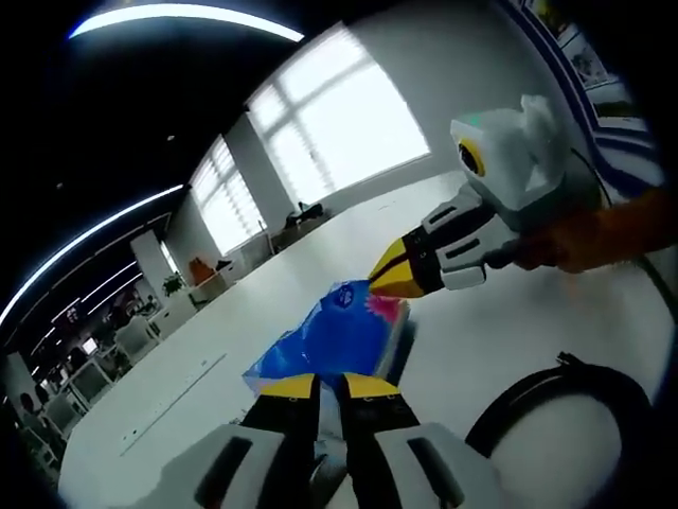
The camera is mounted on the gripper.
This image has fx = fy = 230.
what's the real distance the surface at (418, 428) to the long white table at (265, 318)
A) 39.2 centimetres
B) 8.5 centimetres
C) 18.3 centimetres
A
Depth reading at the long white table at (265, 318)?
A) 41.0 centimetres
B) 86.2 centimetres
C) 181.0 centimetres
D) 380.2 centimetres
A
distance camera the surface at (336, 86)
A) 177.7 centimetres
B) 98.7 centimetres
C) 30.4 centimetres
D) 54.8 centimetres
A
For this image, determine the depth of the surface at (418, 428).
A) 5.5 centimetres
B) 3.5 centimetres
A
